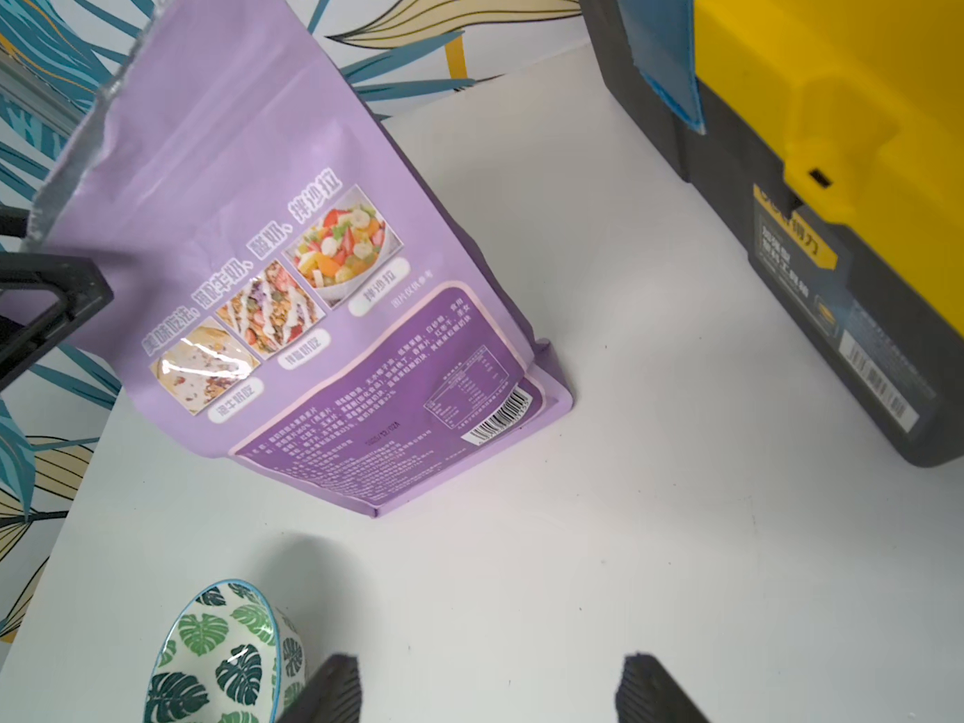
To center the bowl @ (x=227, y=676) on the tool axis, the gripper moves 0.187 meters left and 0.218 meters down.
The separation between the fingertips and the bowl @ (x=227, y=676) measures 0.327 meters.
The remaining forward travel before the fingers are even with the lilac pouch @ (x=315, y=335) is 0.139 meters.
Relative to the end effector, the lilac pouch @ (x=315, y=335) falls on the left.
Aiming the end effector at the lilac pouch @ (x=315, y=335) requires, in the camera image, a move up.
